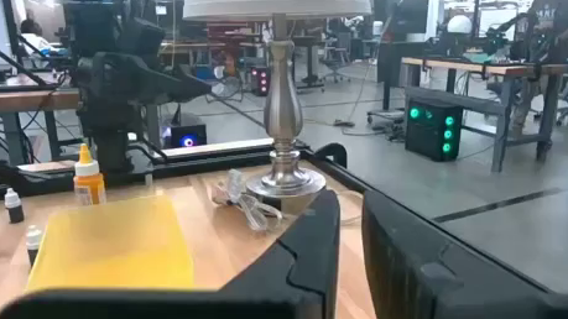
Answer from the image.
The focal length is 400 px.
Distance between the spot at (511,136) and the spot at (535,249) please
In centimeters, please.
180.8
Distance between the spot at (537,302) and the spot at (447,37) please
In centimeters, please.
419.9
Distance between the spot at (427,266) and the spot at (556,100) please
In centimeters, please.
437.4
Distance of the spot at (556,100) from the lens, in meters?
3.582
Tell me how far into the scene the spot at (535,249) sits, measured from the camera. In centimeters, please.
216.9
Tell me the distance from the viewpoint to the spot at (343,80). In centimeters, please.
580.3
